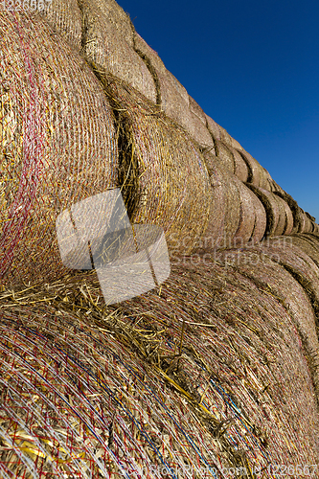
(1) How far is the straw at (160, 169) from where the picture was taken? Roughly is fine. Write numbers in words.
Solution: seven feet
